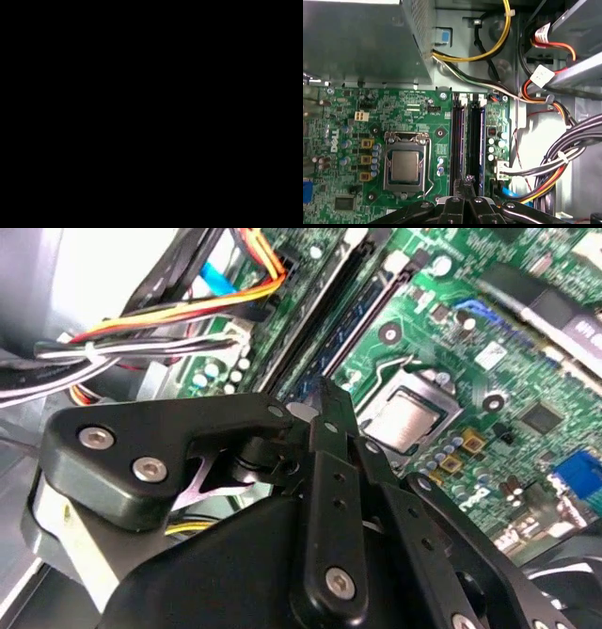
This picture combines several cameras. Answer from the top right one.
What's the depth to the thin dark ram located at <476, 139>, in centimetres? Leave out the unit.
20.6
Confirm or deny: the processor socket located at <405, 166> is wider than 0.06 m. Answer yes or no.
No
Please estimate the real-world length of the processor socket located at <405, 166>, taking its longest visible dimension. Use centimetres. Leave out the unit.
6.7
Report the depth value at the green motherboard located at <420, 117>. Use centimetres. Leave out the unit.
21.5
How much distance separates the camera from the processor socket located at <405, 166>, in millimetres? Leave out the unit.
205
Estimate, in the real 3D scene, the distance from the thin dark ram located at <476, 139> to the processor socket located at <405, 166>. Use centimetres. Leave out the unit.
8.4
